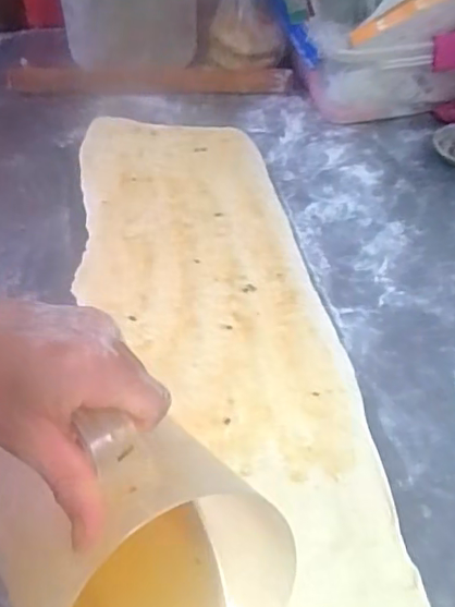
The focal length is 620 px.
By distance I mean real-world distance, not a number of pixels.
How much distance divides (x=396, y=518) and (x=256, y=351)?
0.212 metres

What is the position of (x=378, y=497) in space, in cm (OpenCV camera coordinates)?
(13.0, 16.7, 52.3)

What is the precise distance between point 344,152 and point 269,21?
0.239m

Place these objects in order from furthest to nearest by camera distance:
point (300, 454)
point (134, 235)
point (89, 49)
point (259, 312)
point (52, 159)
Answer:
point (89, 49) > point (52, 159) > point (134, 235) > point (259, 312) > point (300, 454)

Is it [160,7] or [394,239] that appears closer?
[394,239]

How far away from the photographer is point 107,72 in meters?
0.958

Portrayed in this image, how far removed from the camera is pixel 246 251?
72.2 cm

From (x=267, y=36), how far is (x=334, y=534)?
723 mm

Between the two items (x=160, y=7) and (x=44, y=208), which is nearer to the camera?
(x=44, y=208)

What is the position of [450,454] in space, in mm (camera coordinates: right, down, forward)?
(207, 141, 566)

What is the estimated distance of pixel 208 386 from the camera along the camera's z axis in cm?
59.6

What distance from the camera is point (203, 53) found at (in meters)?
0.953

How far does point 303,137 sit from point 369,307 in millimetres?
305

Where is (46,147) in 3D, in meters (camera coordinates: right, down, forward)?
(-0.248, -0.213, 0.860)

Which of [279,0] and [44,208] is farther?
[279,0]

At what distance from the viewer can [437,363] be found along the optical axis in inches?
24.76

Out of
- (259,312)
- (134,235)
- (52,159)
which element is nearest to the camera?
(259,312)

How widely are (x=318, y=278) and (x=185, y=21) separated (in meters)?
0.463

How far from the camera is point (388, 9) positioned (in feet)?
2.471

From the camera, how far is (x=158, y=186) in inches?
31.39

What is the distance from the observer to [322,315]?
2.131ft

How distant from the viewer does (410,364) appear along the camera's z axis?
0.629 meters

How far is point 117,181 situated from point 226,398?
1.157ft
